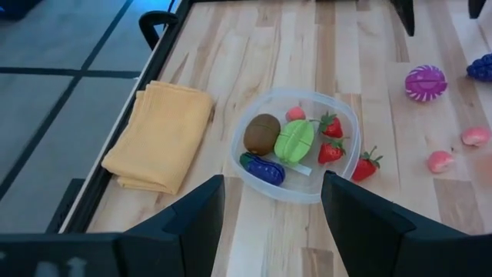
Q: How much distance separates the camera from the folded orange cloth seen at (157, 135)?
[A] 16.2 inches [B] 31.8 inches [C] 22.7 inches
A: [A]
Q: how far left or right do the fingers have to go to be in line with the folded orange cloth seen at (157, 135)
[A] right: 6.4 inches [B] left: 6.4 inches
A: [B]
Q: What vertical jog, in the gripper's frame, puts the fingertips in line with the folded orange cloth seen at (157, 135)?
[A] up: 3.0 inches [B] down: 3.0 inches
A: [B]
